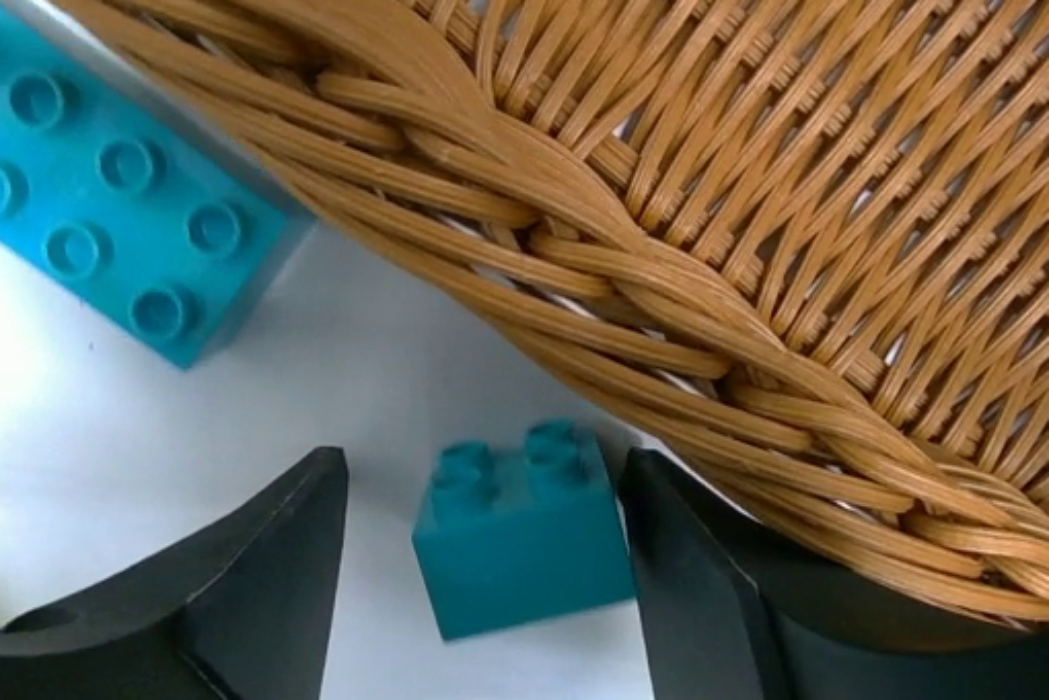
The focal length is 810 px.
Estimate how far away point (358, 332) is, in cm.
14.8
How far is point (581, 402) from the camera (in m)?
0.149
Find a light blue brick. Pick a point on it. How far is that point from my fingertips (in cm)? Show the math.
Where the fingertips would meet: pixel (482, 469), depth ~ 14.9 cm
Light blue brick: pixel (46, 157), depth ~ 12.5 cm
Forward = object depth - fingertip depth = 12.5 - 14.9 = -2.4 cm
Right of the fingertips ~ -6.8 cm
Down from the fingertips ~ -5.2 cm
Total distance = sqrt(forward**2 + right**2 + down**2) = sqrt((-2.4)**2 + (-6.8)**2 + (-5.2)**2) = 8.9 cm
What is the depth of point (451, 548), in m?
0.120
